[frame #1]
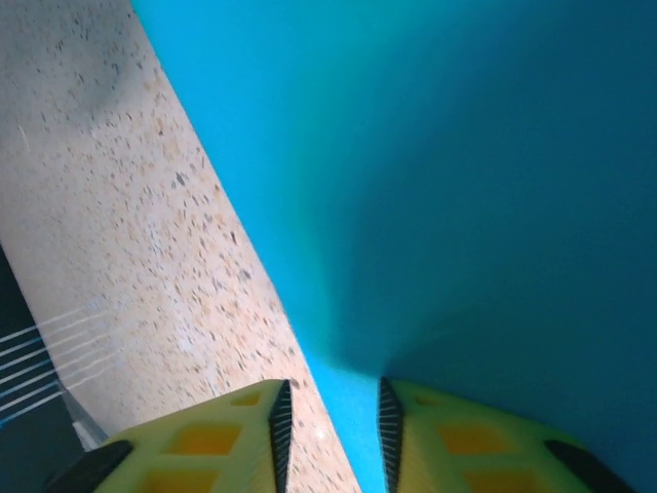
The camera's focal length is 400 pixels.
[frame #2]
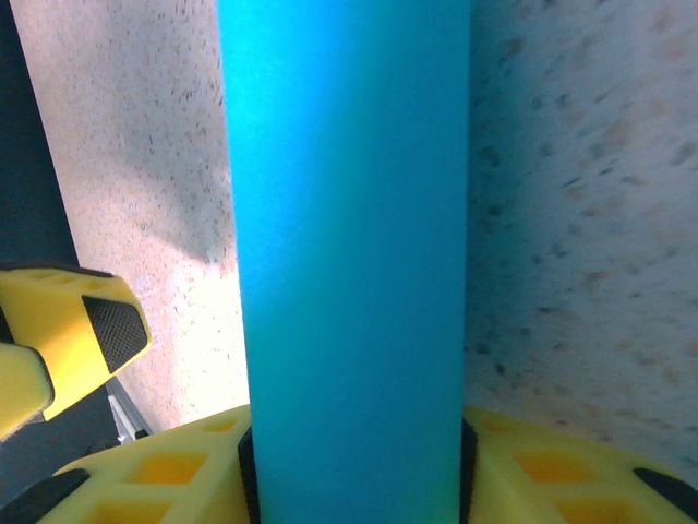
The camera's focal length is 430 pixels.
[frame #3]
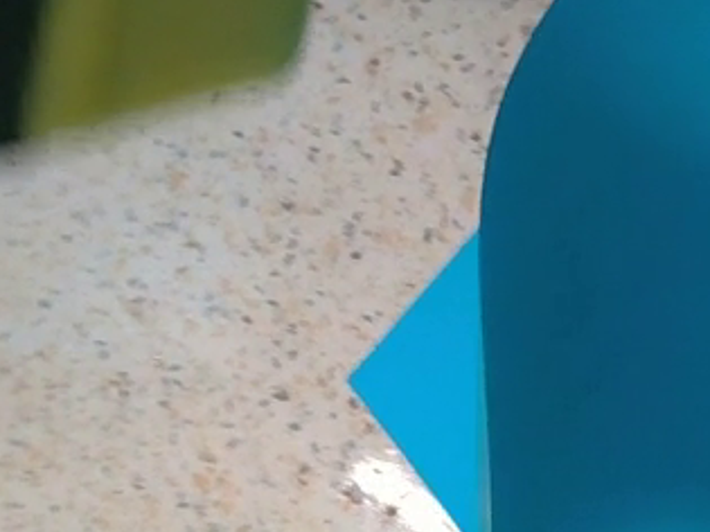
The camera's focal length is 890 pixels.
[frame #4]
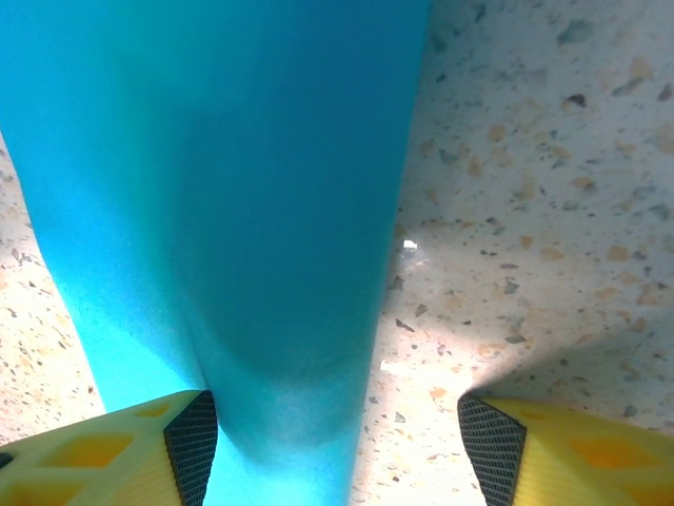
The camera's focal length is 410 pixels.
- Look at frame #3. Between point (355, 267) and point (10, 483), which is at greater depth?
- The farther one is point (10, 483).
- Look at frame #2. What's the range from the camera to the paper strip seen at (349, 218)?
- I'd estimate 2.3 in.
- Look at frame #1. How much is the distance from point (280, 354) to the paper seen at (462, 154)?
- That's roughly 3.3 in.
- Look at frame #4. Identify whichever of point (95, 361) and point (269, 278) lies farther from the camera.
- I'd go with point (95, 361).
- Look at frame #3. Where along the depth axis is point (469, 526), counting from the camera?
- 7.0 in, roughly.
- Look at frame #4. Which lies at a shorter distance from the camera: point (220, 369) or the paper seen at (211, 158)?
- The paper seen at (211, 158) is closest.
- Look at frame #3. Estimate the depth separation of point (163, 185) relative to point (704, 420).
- 3.6 in behind.
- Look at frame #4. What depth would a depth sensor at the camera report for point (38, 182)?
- It's roughly 3.5 in from the lens.
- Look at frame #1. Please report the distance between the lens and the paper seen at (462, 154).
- Looks like 2.5 in.
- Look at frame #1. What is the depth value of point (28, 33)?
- 7.1 in, roughly.
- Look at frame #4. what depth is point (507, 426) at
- Estimated at 2.9 in.
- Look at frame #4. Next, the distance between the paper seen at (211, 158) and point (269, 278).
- ~1.0 in
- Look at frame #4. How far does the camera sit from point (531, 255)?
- Maybe 2.7 in.
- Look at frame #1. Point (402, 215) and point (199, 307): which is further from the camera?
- Point (199, 307), it's more distant.
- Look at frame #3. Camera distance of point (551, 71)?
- 6.9 in or so.
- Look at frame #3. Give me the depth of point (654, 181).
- 6.2 in, roughly.
